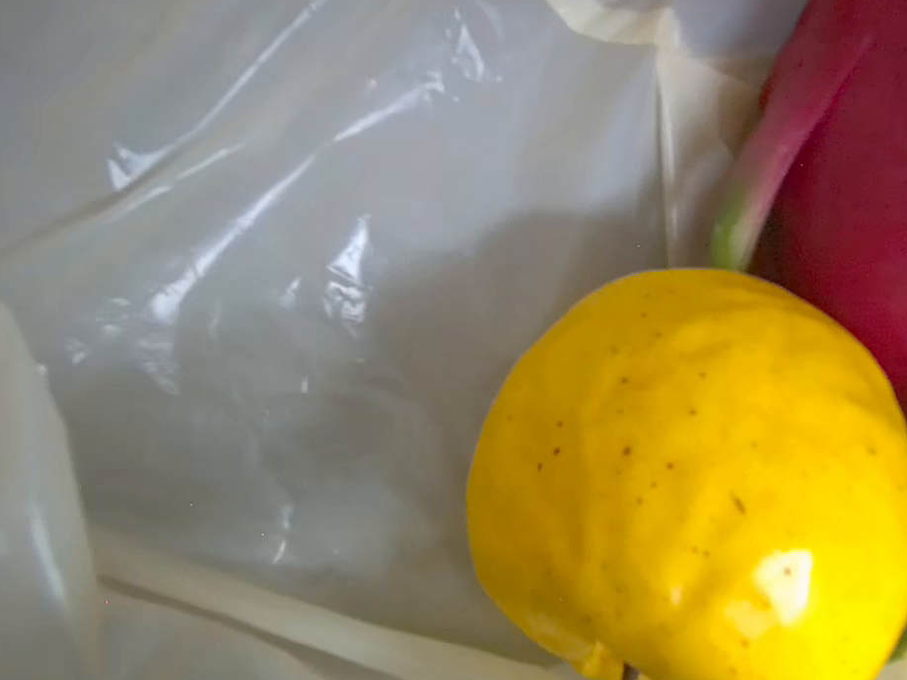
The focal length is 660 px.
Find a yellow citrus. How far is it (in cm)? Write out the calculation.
Pixel: (698, 499)
Opposite edges: (628, 675), (795, 297)
Span in pixels = √((795 − 628)² + (675 − 297)²) = 413 px
Physical span ≈ 6.2 cm
Distance from the camera = focal length × physical span ÷ span in pixels = 660 × 6.2 ÷ 413 = 9.9 cm
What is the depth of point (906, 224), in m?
0.110
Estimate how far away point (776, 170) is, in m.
0.125
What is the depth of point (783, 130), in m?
0.125
